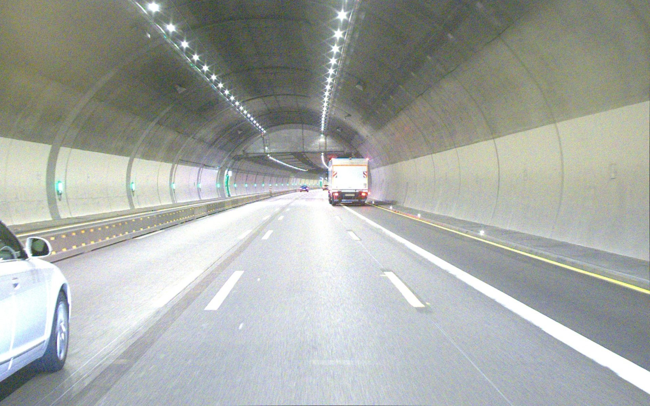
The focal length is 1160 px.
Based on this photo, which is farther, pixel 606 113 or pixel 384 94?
pixel 384 94

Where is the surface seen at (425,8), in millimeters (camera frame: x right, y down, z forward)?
(3027, -5606, 34307)

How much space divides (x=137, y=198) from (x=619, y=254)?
44.5m

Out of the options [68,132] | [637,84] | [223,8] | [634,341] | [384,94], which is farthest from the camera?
[384,94]

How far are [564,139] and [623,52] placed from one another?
26.8 ft

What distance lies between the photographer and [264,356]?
10399mm

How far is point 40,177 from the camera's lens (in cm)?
4297

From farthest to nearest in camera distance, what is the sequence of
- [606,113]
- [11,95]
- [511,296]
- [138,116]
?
[138,116] > [11,95] > [606,113] > [511,296]

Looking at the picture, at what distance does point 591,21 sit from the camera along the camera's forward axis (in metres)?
22.8

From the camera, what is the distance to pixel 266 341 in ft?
37.5

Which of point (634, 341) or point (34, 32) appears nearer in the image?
point (634, 341)

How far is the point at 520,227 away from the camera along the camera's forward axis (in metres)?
35.6

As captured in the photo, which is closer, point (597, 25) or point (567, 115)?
point (597, 25)

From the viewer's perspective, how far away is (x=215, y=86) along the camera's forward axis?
67.3 meters

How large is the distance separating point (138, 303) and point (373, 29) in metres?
29.6

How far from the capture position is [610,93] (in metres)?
24.6

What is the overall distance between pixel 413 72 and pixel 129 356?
38.4 m

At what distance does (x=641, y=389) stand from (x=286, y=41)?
4619 centimetres

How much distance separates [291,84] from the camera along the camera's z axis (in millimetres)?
77214

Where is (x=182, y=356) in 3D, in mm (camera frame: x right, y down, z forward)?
(-1264, 1405, 10437)

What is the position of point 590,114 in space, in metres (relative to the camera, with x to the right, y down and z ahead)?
(6.21, -1.94, 26.89)

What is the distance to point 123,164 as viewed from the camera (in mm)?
60809

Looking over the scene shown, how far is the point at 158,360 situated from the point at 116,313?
3848 mm
